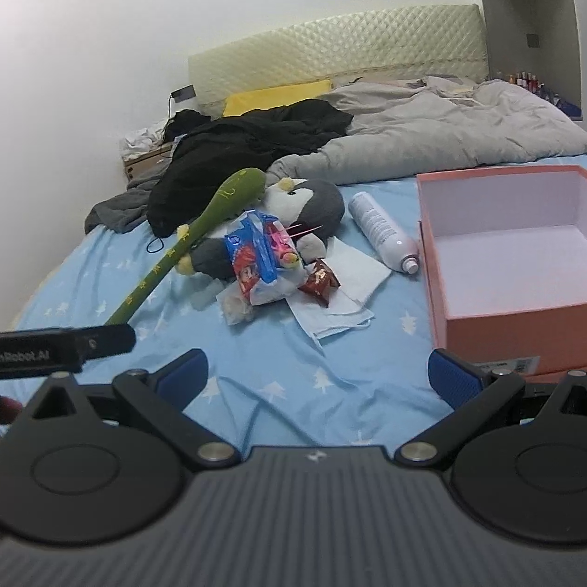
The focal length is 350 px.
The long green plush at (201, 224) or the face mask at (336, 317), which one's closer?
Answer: Looks like the face mask.
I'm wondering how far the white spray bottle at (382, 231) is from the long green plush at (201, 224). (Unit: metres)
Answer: My estimate is 0.300 m.
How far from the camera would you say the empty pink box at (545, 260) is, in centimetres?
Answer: About 45.2 cm from the camera.
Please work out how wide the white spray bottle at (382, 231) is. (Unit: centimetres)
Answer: The white spray bottle at (382, 231): about 5.5 cm.
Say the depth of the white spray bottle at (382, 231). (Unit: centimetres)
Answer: 53.3 cm or so.
